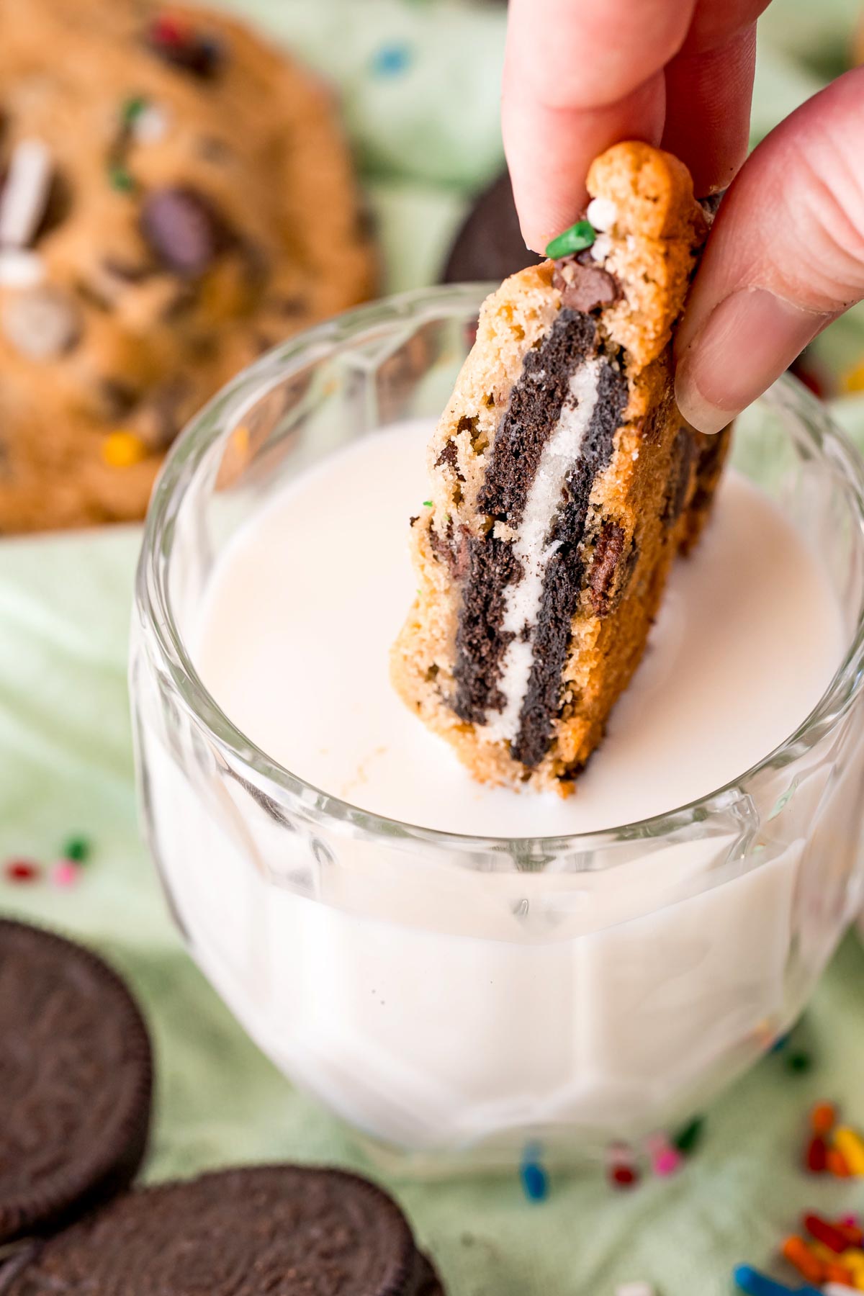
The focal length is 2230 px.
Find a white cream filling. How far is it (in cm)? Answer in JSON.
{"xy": [538, 546], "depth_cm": 23.8}
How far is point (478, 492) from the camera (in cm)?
23.7
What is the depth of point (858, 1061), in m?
0.32
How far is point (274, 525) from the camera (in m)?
0.29
